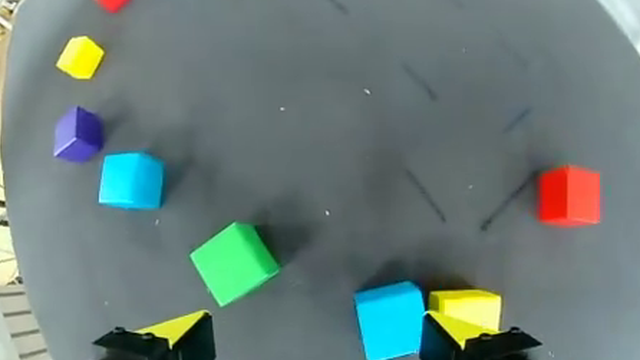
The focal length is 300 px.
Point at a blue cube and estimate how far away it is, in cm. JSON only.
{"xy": [132, 175], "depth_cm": 14.6}
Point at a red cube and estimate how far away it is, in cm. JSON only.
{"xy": [568, 190], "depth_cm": 12.7}
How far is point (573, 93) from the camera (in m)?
0.163
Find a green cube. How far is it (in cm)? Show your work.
Location: (234, 263)
Edges: (216, 236), (252, 290)
Size in the image = sqrt((252 - 216)**2 + (290 - 236)**2) = 65 px
True size ~ 3.0 cm
Depth = focal length * true size / size in the image = 300 * 3.0 / 65 = 13.8 cm
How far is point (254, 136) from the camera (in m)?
0.174
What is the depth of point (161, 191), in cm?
17.4
